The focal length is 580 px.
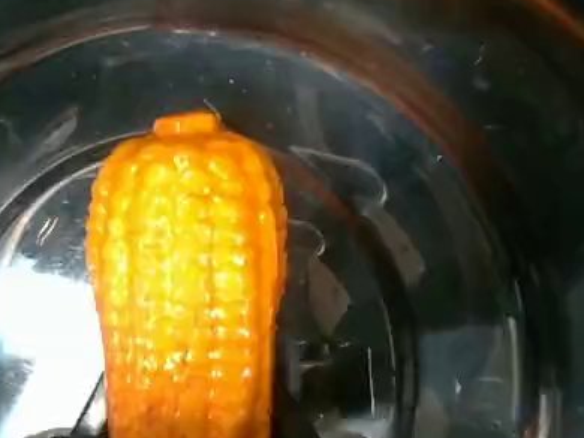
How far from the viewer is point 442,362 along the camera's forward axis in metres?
0.182

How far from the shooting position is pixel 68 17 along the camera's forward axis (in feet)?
0.530

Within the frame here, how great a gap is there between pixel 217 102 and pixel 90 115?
39 millimetres

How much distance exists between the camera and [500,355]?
181mm

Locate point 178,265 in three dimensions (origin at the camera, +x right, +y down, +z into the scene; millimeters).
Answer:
(-23, 9, 117)

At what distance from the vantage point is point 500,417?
17.8 centimetres

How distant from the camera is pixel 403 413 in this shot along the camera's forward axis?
181mm

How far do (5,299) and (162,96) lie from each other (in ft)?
0.259

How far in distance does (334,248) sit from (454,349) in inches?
1.85

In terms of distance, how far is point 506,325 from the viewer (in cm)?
18.1

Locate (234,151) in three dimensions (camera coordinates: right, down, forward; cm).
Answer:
(-1.3, -1.5, 12.5)

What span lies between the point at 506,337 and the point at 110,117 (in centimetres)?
13.6

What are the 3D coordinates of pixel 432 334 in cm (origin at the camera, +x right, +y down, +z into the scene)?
(4.2, 3.5, 18.2)

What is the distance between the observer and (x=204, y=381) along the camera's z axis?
4.59 inches

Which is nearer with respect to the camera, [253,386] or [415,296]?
[253,386]

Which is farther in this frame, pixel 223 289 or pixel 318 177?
pixel 318 177

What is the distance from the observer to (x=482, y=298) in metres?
0.182

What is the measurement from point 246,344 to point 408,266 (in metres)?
0.077

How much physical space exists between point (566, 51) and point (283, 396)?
0.116 metres

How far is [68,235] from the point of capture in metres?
0.170
